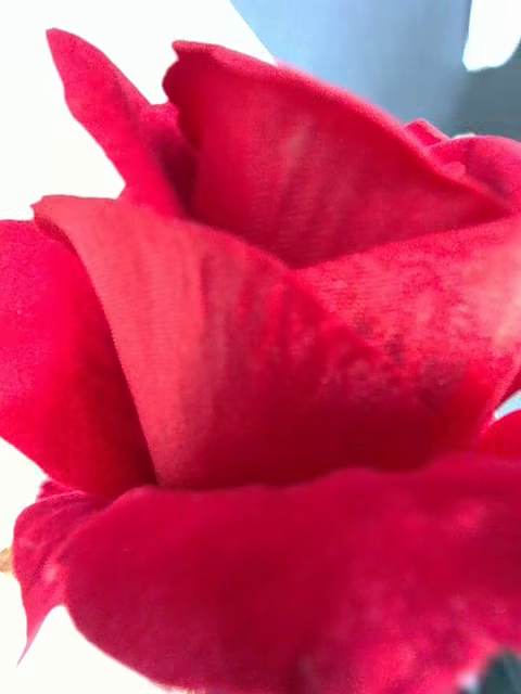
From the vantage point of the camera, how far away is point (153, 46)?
249 mm

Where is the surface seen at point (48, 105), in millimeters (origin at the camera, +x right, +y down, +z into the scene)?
(-112, -132, 228)

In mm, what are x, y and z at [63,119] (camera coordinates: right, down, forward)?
(-106, -127, 234)

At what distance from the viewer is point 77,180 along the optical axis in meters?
0.247

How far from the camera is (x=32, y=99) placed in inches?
8.79

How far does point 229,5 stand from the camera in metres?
0.270

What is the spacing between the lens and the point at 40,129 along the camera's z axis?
22.9 cm

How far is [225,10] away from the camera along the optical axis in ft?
0.883

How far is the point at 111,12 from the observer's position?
23.2 cm

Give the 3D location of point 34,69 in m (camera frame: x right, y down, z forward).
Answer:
(-0.115, -0.146, 0.220)

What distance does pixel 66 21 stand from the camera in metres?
0.222

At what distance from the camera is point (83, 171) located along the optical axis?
24.7 centimetres
